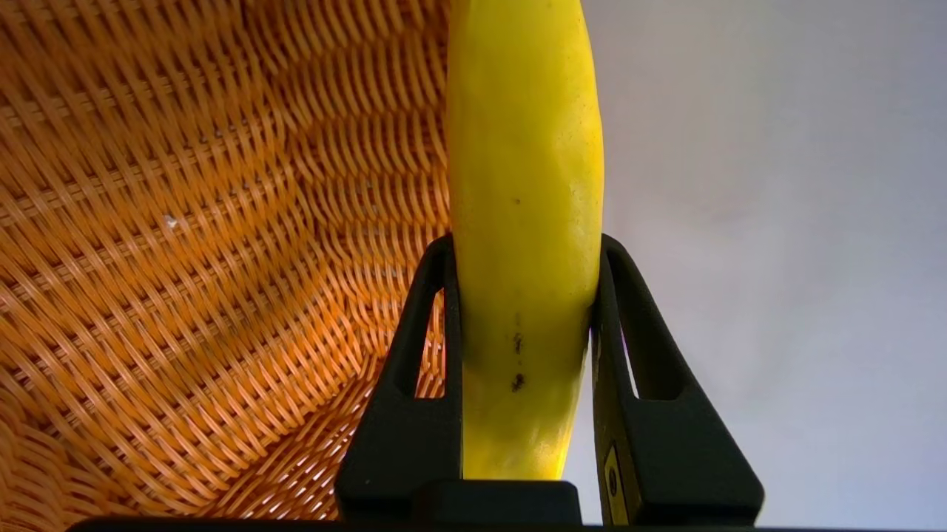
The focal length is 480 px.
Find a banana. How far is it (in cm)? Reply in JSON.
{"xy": [524, 120], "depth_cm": 8.9}
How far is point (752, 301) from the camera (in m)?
0.220
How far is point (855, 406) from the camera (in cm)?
22.2
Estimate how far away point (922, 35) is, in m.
0.156
